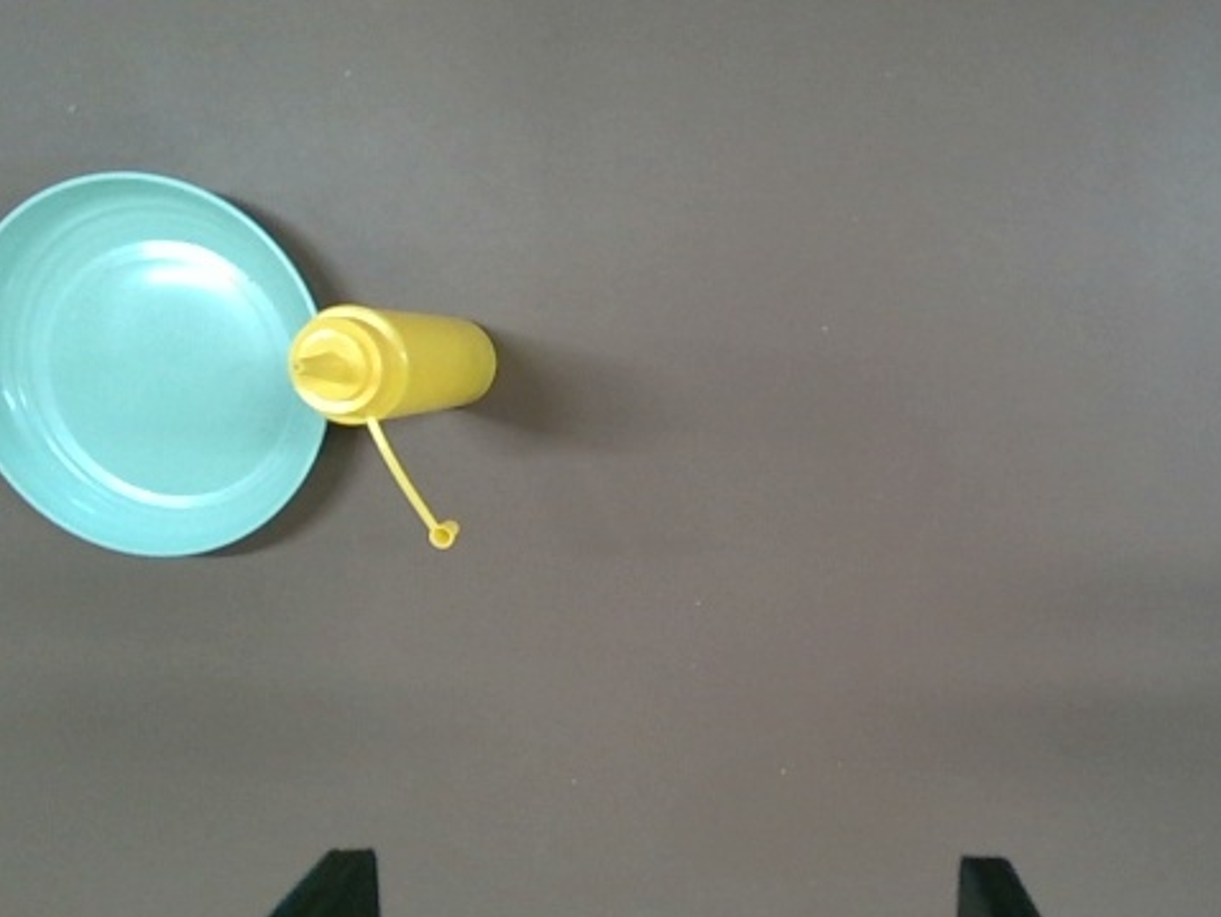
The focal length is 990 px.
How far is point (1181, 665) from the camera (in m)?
0.549
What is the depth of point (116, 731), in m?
0.575
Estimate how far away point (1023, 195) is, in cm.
50.7
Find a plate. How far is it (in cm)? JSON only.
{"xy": [131, 310], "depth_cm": 52.4}
